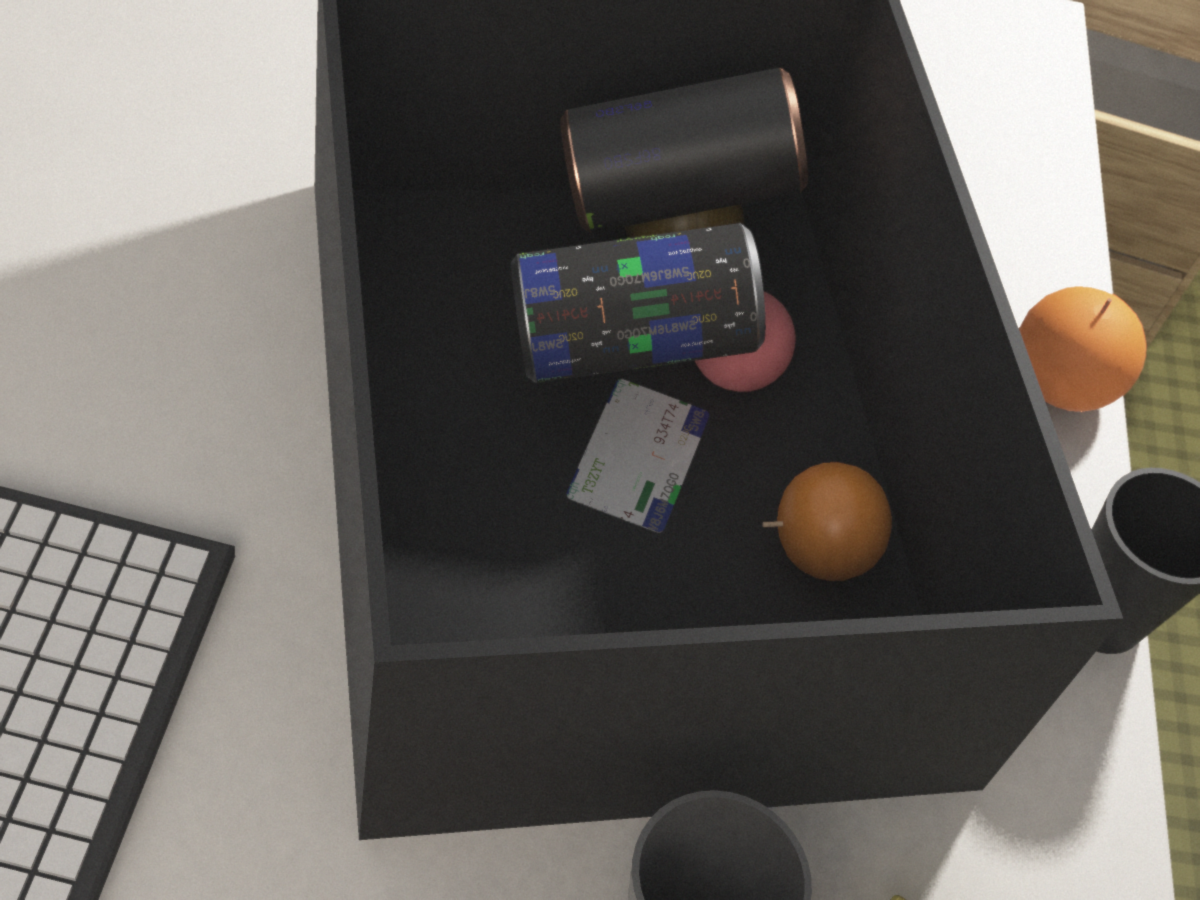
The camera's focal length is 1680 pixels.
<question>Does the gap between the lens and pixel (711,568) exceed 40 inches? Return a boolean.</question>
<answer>False</answer>
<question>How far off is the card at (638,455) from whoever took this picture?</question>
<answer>Around 35.2 inches</answer>
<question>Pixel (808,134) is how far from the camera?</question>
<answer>Around 39.0 inches</answer>
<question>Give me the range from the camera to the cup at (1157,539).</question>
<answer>Around 33.9 inches</answer>
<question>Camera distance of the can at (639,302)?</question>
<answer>Around 32.5 inches</answer>
